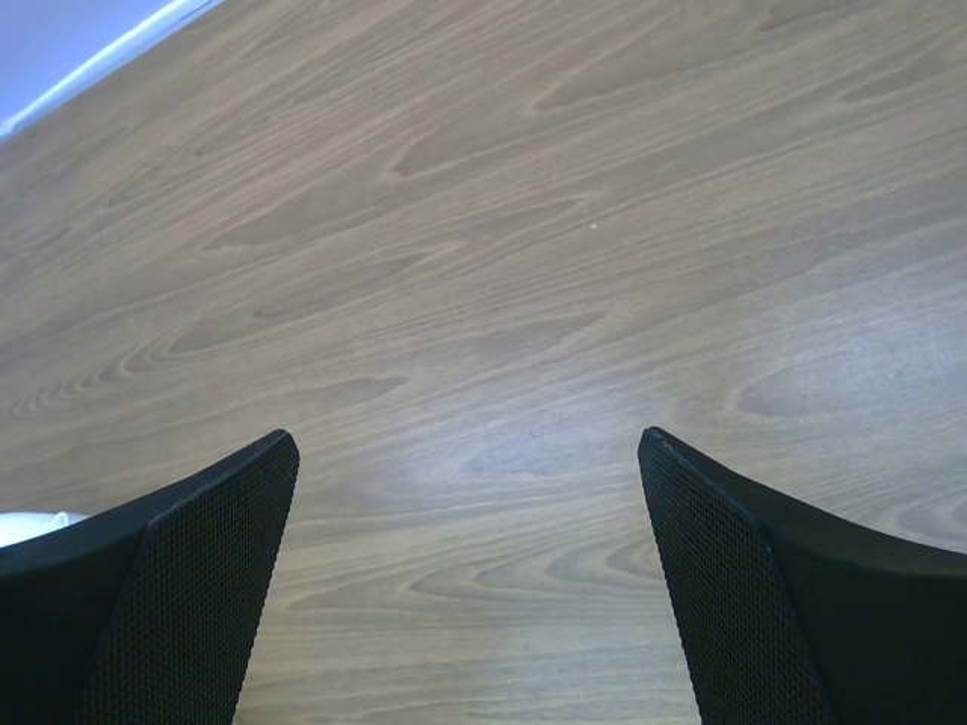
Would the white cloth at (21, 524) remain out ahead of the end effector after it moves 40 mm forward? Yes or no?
yes

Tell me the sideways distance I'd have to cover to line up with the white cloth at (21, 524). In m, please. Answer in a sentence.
The sideways correction needed to align the end effector with the white cloth at (21, 524) is 0.320 m left.

